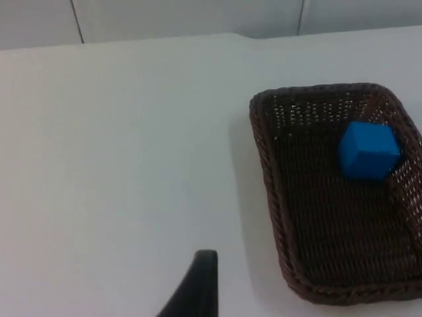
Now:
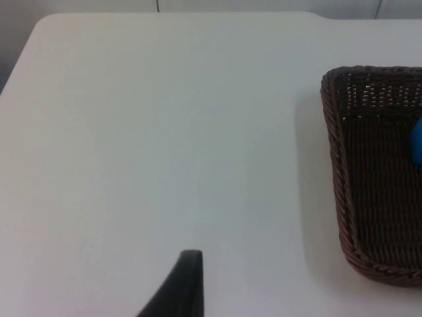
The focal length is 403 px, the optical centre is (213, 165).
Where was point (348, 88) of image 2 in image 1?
[275, 110]
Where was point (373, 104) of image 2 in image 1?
[301, 122]
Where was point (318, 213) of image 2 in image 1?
[259, 237]
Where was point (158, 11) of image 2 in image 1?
[82, 42]
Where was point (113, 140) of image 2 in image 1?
[42, 185]
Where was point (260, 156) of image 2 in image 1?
[198, 186]
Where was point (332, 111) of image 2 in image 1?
[262, 136]
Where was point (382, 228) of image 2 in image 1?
[320, 245]
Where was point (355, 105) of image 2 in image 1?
[284, 125]
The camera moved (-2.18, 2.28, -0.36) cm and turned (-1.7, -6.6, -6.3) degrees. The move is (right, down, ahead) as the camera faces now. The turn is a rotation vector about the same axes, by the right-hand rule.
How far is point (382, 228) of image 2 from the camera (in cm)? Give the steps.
Same point in image 1: (320, 245)
Lens distortion: small
Without the rotation = (320, 245) rotated by (1.7, 6.6, 6.3) degrees = (361, 250)
Shift in y = 250 − 228 = 22 px
Pixels from centre = 250 − 165 = 85 px
Depth = (focal length × move down − pixels from centre × move ahead) / shift = (403 × 2.28 − 85 × (-0.36)) / 22 = (918.84 − (-30.6)) / 22 = 949.44 / 22 = 43.2 cm
